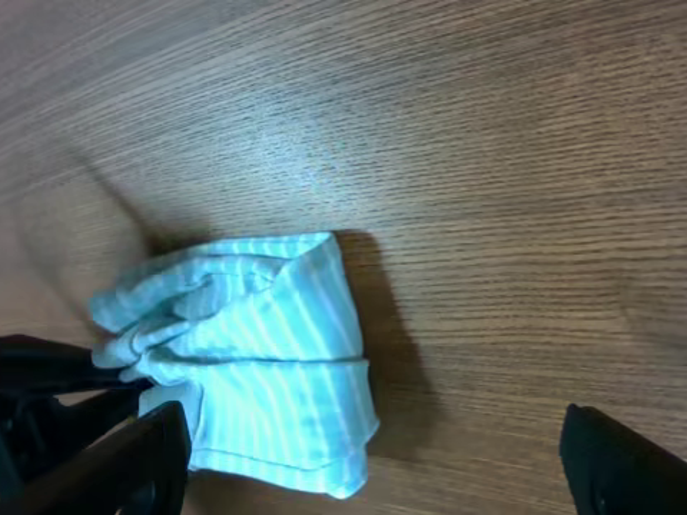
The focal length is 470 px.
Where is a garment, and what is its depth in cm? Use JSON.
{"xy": [229, 314], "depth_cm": 20.3}
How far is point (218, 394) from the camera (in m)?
0.212
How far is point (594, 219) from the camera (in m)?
0.161
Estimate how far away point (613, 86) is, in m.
0.150
